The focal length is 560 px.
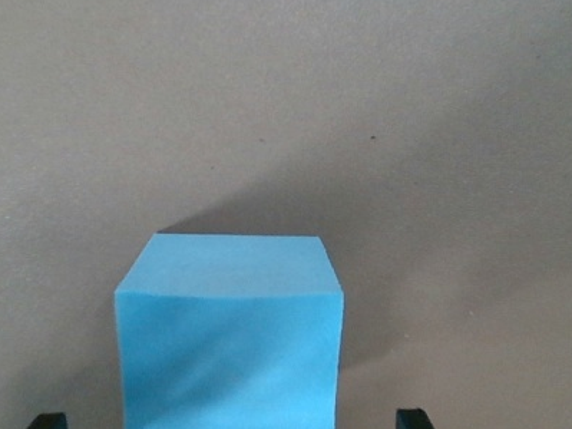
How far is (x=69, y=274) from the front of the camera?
205 millimetres

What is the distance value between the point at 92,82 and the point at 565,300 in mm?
193

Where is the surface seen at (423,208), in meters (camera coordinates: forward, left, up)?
(0.205, -0.050, 0.002)

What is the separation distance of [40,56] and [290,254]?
10.9 centimetres

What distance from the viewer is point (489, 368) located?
0.723ft

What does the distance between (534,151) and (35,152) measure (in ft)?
0.587

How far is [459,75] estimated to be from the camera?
19.5 centimetres

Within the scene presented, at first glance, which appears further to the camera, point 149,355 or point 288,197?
point 288,197

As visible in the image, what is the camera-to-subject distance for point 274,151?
0.198 meters

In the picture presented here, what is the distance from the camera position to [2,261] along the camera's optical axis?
0.203 metres

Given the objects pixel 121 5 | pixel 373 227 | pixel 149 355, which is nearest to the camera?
pixel 149 355

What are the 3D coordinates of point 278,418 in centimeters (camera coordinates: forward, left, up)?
(13.8, 0.2, -5.1)

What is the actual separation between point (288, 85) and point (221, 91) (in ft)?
0.077

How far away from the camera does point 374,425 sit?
8.82 inches

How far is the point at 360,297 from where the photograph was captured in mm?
212

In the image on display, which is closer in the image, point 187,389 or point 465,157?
point 187,389

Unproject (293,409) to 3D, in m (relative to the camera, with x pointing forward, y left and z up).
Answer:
(0.138, -0.002, -0.049)

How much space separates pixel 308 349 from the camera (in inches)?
5.34

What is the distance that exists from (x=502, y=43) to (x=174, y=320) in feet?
0.477

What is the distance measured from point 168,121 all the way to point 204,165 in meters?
0.020

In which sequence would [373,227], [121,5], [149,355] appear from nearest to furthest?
[149,355]
[121,5]
[373,227]

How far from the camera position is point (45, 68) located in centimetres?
18.9

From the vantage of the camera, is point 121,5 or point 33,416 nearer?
point 121,5
